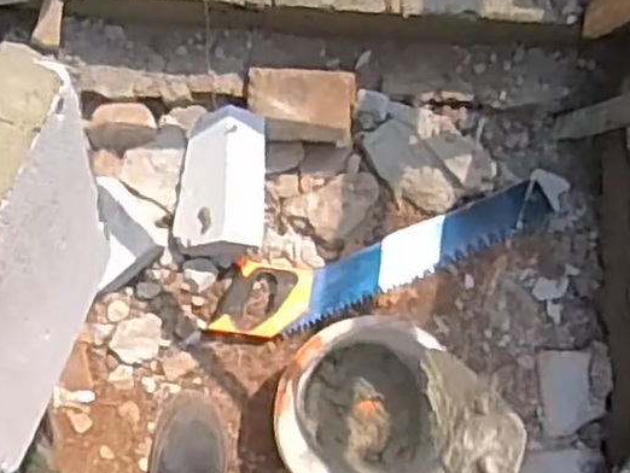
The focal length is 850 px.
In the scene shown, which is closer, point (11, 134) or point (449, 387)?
point (11, 134)

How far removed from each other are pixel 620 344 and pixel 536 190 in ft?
0.89

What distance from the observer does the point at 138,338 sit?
1275 mm

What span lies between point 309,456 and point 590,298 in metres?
0.54

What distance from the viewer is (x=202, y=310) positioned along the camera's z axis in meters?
1.30

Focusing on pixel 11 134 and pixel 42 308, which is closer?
pixel 11 134

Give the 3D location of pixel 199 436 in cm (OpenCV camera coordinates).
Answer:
(-17.4, 29.9, 126.1)

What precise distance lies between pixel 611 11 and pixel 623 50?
13.8cm

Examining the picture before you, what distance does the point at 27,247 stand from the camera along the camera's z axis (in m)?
0.49

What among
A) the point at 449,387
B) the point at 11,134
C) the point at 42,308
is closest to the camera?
the point at 11,134

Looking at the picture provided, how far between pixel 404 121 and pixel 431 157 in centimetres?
7.1

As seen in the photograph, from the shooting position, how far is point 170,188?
1.30 m

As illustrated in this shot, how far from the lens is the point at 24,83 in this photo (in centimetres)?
46.1

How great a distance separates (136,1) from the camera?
1.27m

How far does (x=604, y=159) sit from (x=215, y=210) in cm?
61.0

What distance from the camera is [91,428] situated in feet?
4.14

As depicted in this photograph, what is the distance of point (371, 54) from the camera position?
4.436 feet

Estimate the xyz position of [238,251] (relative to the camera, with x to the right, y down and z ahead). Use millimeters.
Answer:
(-120, 24, 1311)

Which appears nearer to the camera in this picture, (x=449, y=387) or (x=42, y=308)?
(x=42, y=308)

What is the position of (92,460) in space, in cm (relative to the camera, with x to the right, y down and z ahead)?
(-33.7, 34.0, 125.7)

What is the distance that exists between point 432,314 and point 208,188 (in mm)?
405

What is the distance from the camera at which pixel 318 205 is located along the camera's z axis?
4.403 ft

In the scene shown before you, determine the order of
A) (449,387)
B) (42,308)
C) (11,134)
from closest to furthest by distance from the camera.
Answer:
(11,134) → (42,308) → (449,387)
